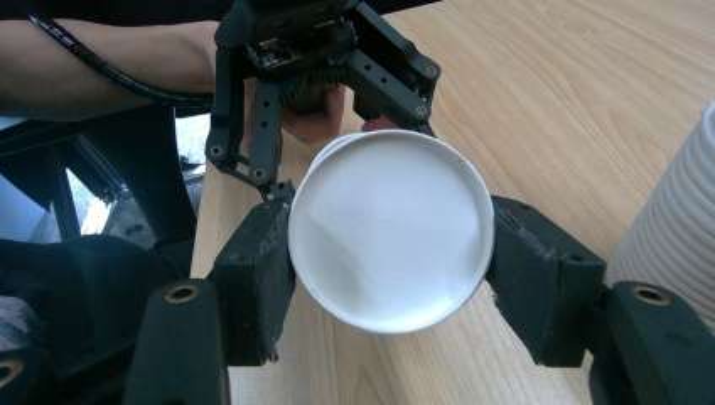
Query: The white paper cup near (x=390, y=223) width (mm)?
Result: 51 mm
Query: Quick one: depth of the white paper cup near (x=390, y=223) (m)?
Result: 0.093 m
